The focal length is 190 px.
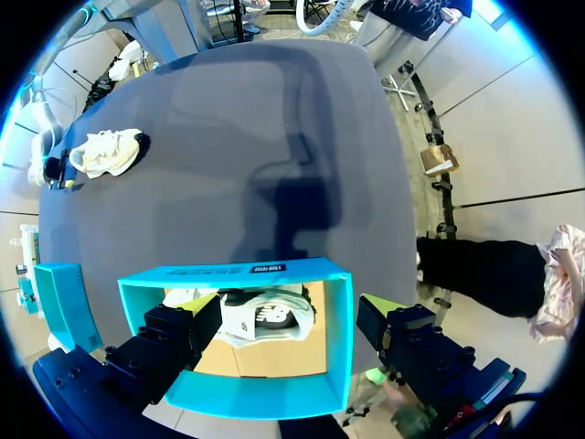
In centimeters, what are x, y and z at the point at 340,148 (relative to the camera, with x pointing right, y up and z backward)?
(10.8, 16.4, -39.1)

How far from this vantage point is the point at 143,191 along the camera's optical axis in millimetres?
359

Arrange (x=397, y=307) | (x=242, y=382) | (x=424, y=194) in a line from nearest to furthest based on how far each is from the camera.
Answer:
(x=397, y=307) → (x=242, y=382) → (x=424, y=194)

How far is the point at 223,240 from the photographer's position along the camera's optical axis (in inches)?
14.50

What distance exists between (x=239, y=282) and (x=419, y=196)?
1.467m

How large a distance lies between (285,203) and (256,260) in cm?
12.5

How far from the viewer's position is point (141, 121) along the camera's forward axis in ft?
1.186

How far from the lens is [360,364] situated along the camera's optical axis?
1.228ft

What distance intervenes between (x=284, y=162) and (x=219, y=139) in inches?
6.09

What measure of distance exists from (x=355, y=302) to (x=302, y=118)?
42.3 cm

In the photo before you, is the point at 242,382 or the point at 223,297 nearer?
the point at 223,297

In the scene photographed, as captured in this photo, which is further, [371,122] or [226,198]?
[371,122]

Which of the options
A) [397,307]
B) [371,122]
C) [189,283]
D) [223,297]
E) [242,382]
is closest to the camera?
[397,307]

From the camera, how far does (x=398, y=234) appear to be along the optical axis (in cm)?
39.3

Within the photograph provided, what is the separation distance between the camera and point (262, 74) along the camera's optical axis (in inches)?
15.21

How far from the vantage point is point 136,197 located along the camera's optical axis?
0.358 m

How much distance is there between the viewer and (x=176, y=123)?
36.9 cm

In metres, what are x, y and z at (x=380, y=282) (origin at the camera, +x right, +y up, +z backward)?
(0.201, -0.130, -0.386)

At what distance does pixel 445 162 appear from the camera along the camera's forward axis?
101.6 cm

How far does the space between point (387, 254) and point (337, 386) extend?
30.1cm

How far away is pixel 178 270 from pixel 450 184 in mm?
1742

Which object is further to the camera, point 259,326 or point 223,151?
point 223,151

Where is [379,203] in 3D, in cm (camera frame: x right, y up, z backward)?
(19.5, 4.5, -39.2)
